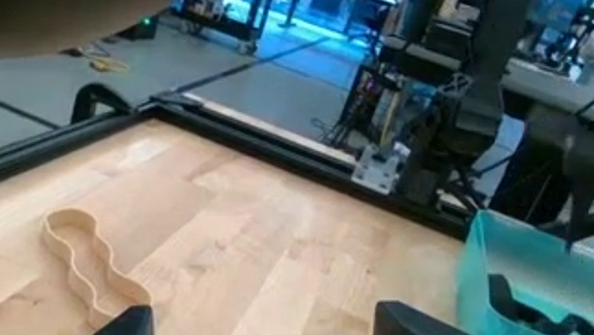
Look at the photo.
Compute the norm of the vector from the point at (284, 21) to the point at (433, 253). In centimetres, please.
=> Around 473.7 cm.
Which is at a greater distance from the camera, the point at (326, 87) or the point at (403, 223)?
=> The point at (326, 87).
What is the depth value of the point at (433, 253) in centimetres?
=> Around 68.9 cm.
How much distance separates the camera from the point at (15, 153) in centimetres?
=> Around 53.7 cm.
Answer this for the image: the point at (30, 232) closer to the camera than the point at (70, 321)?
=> No.
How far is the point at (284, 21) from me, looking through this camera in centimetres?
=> Around 522.6 cm.
